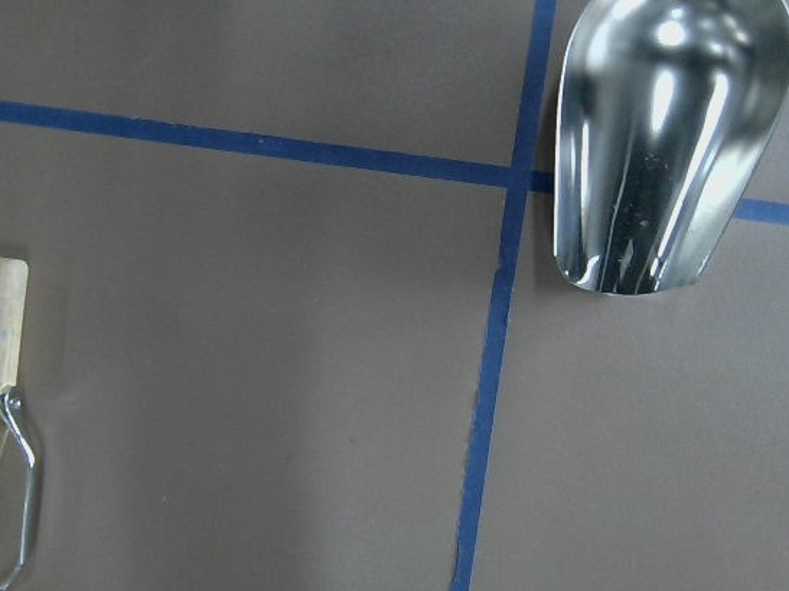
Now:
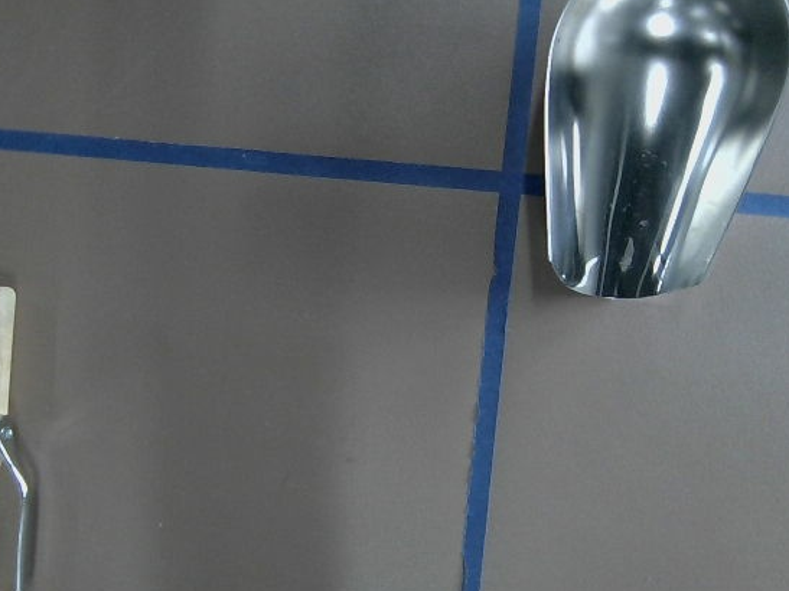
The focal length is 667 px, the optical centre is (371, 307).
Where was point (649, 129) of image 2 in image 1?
[654, 133]
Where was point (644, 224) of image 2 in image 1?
[644, 224]
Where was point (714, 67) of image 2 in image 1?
[719, 77]
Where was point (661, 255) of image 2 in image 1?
[659, 255]
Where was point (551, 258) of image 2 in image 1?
[556, 254]
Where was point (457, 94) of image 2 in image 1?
[471, 90]
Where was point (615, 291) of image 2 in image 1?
[614, 288]
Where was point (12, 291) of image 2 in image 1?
[24, 264]
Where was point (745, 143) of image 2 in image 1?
[744, 151]
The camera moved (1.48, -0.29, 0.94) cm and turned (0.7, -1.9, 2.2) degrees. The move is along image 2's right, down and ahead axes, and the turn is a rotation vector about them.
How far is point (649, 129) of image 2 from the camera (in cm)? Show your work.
Match in image 1: (654, 133)
Lens distortion: small
Without the rotation = (654, 133) rotated by (-0.7, 1.9, -2.2) degrees = (673, 128)
Disparity in x = 673 - 649 = 24 px
Pixels from centre = 673 - 371 = 302 px
Depth = (focal length * move right - pixels from centre * move ahead) / disparity = (667 * 1.48 - 302 * 0.94) / 24 = (987.16 - 283.88) / 24 = 703.28 / 24 = 29.3 cm
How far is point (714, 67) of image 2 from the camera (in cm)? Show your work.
Match in image 1: (719, 77)
Lens distortion: small
Without the rotation = (719, 77) rotated by (-0.7, 1.9, -2.2) degrees = (737, 68)
Disparity in x = 737 - 714 = 23 px
Pixels from centre = 737 - 371 = 366 px
Depth = (focal length * move right - pixels from centre * move ahead) / disparity = (667 * 1.48 - 366 * 0.94) / 23 = (987.16 - 344.04) / 23 = 643.12 / 23 = 28.0 cm
